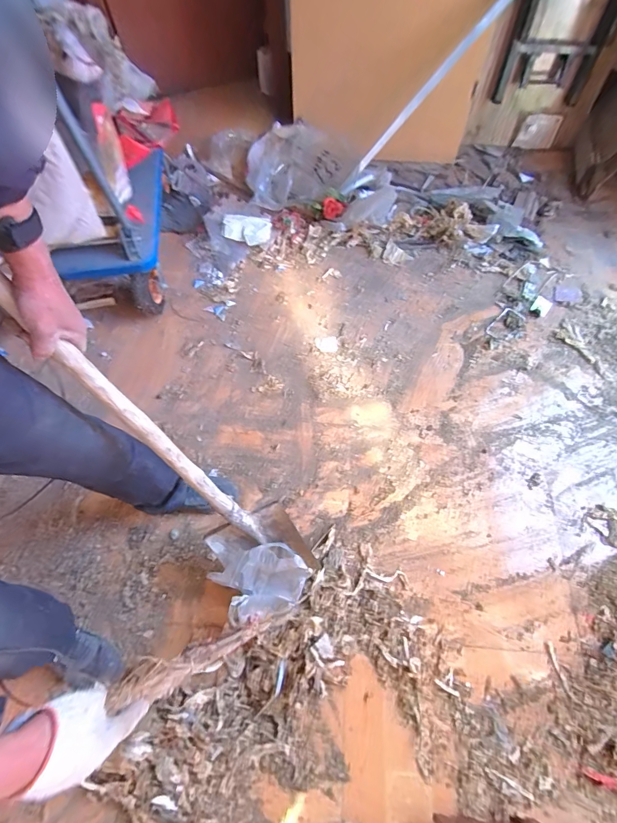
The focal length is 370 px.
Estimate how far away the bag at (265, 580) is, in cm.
88.2
